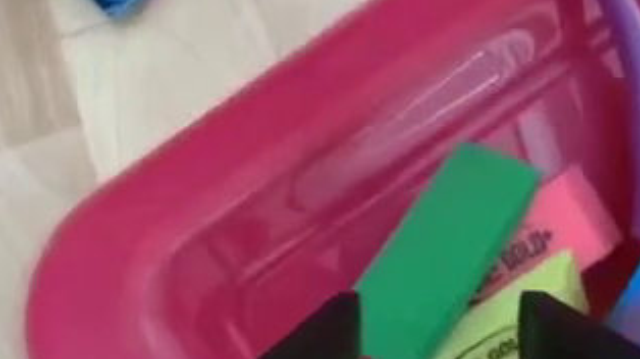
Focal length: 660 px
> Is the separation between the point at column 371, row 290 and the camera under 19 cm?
yep
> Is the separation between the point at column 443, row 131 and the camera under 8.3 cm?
nope
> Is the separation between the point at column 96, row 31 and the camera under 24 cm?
yep
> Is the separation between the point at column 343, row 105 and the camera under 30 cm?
yep
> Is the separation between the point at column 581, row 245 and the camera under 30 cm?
yep
